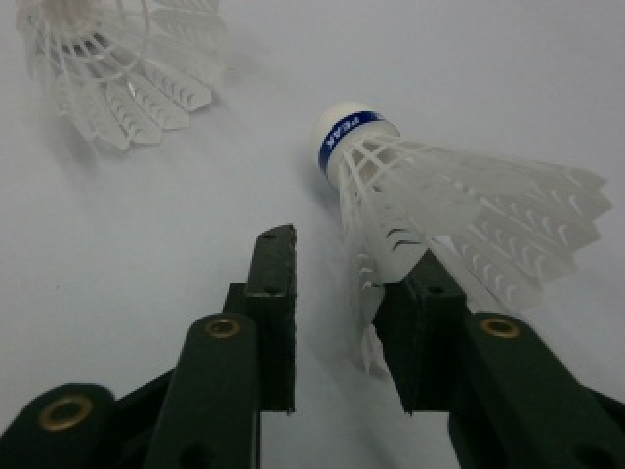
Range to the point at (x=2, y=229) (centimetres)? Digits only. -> 12.2
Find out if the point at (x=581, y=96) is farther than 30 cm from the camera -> no
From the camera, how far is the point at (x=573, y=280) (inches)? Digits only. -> 5.4
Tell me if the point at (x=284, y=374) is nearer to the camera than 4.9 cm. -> no
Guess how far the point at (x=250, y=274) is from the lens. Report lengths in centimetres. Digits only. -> 8.0
